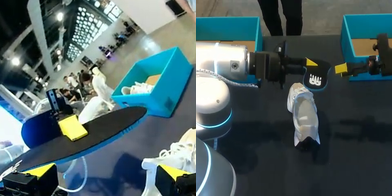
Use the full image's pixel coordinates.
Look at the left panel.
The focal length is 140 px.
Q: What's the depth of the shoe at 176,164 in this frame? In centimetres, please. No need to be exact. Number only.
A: 23
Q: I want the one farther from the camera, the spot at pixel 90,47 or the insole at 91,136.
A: spot at pixel 90,47
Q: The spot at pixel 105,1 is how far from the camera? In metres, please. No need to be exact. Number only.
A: 5.73
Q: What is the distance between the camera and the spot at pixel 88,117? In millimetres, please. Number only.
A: 1746
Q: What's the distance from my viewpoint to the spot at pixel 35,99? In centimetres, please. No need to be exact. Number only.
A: 669
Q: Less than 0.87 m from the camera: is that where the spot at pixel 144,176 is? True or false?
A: true
